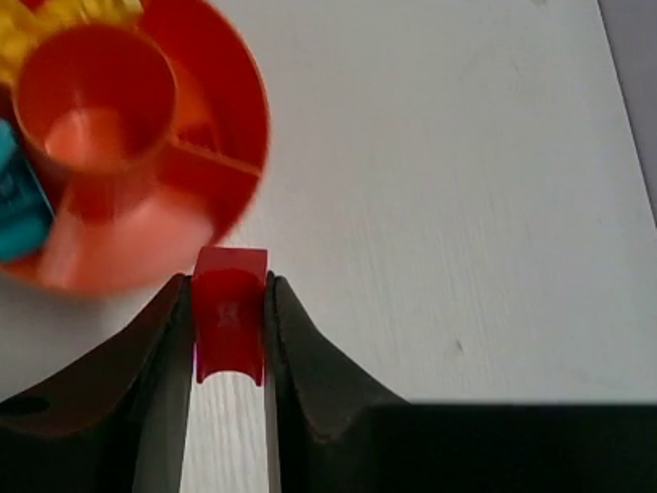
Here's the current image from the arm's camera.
In camera coordinates, the small red brick near 229,327 has a depth of 14.1 centimeters.
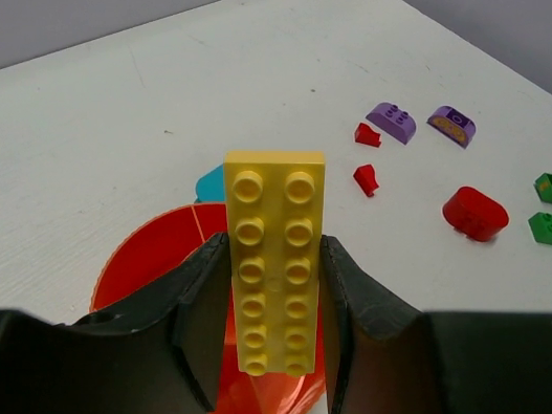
In camera coordinates, the long yellow lego near 273,256 has a depth of 14.4 centimeters.
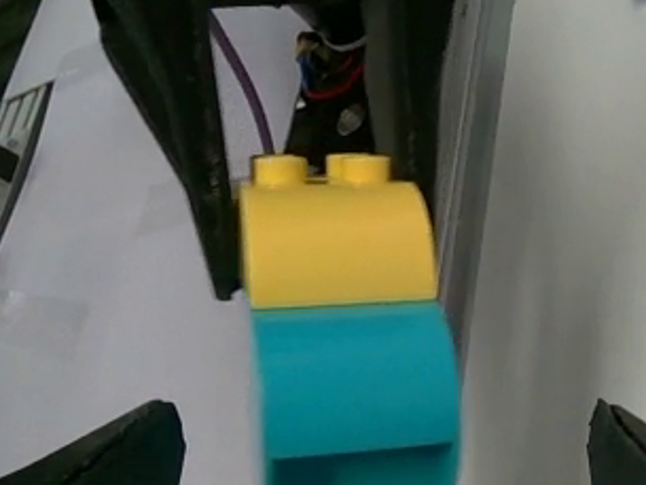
In camera coordinates, the teal lego near 356,405 has a depth of 12.6 centimeters.
